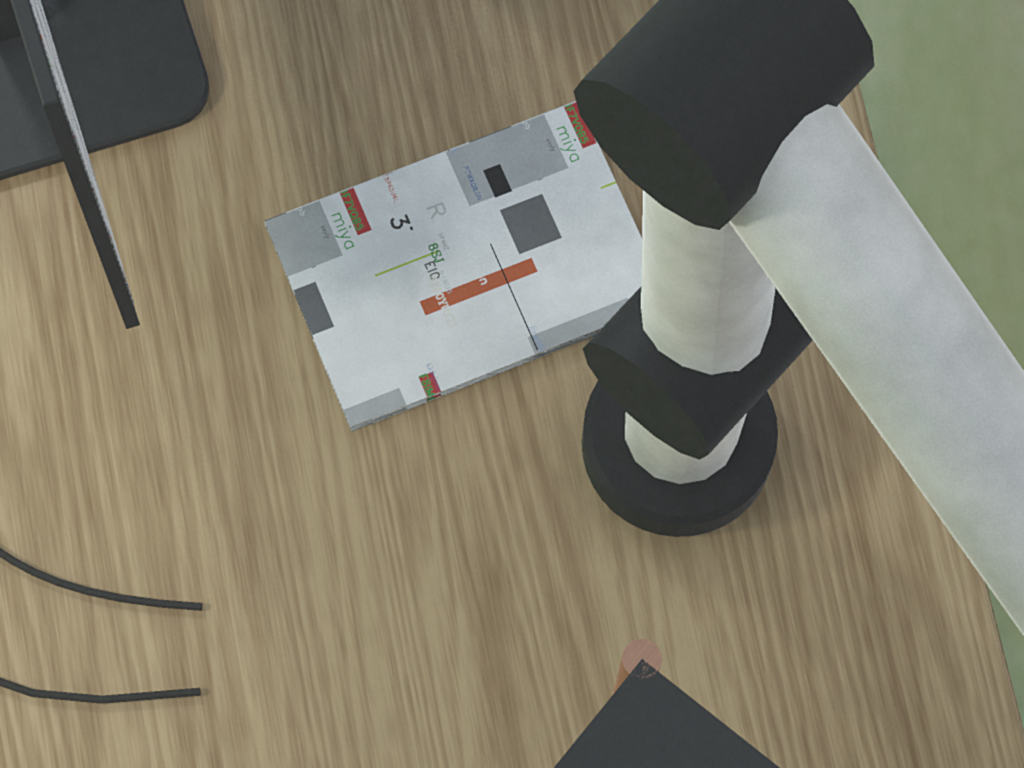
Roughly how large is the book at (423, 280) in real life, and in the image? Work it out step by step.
True span ≈ 20.0 cm
Edges: (308, 326), (623, 201)
Span in the image = √((623 - 308)² + (326 - 201)²) = 339 px
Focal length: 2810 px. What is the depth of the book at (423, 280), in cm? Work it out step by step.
Depth = focal length · true span / span in the image = 2810 · 20.0 / 339 = 165.8 cm
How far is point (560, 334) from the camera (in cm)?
163.3
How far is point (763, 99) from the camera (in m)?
1.11
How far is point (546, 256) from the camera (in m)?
1.65
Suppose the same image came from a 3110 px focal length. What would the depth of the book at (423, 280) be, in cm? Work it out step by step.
Depth = focal length · true span / span in the image = 3110 · 20.0 / 339 = 183.5 cm
